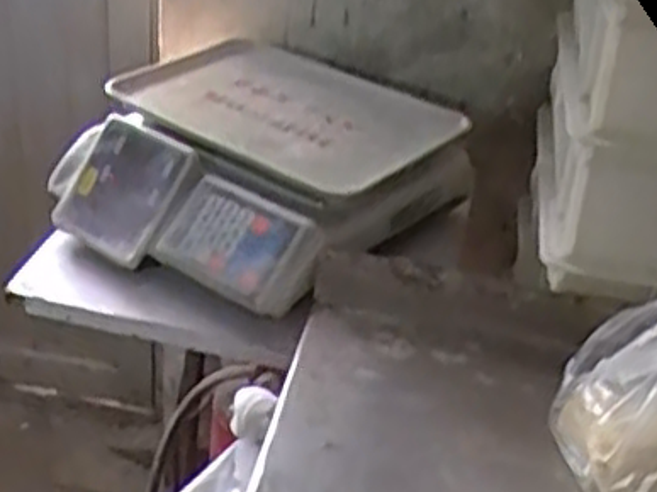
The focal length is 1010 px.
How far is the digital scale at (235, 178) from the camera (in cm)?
105.9
